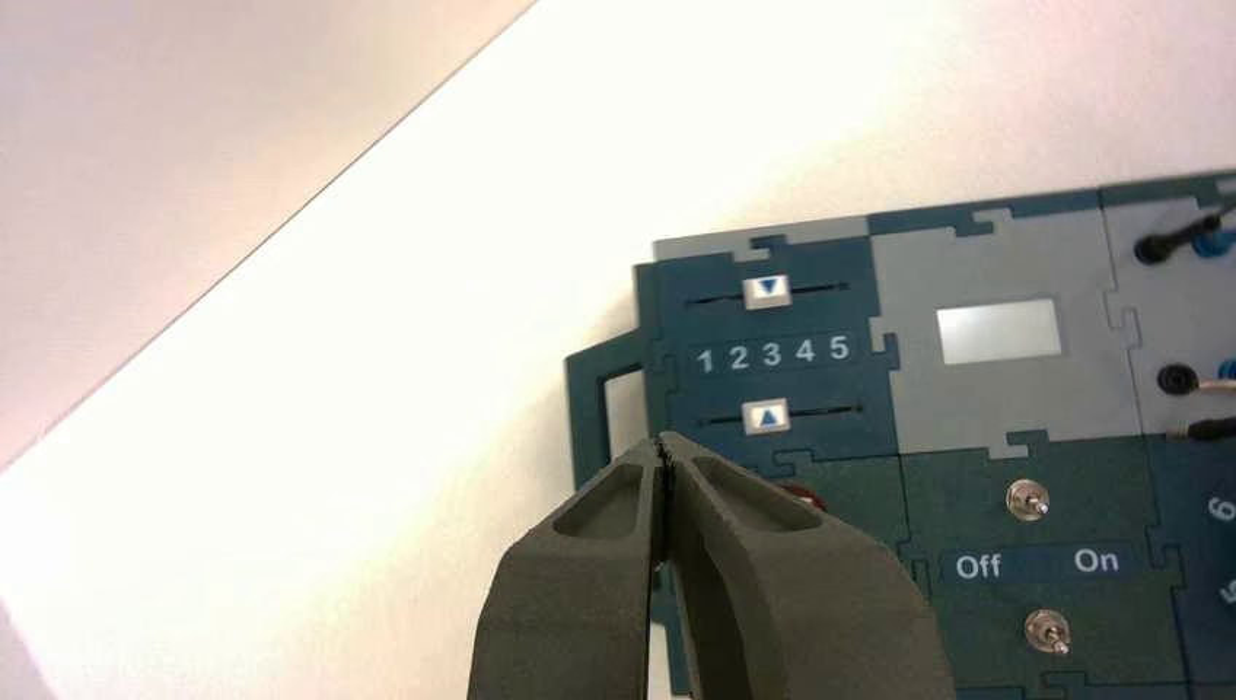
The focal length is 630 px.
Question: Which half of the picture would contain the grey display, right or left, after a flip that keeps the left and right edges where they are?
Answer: right

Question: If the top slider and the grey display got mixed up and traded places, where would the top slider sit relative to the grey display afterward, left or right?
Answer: right

